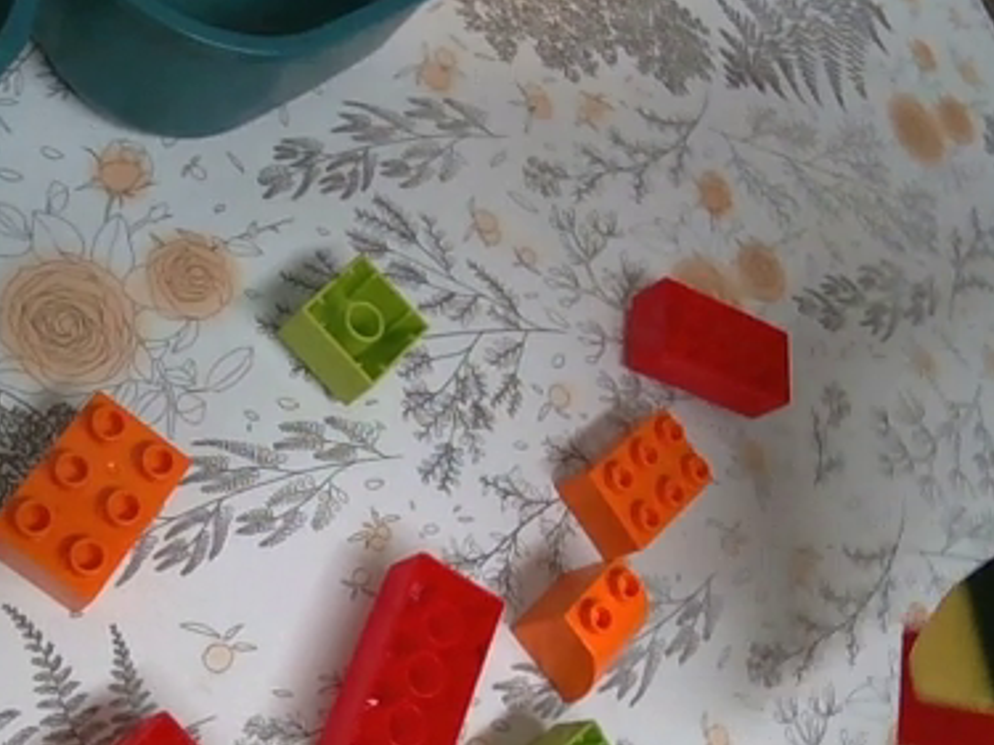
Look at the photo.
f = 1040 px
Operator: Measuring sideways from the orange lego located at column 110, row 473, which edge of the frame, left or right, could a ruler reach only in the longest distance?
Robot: right
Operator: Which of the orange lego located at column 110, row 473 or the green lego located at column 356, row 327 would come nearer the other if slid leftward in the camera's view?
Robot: the green lego
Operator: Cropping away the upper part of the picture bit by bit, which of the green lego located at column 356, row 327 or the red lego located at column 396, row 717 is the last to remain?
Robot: the red lego
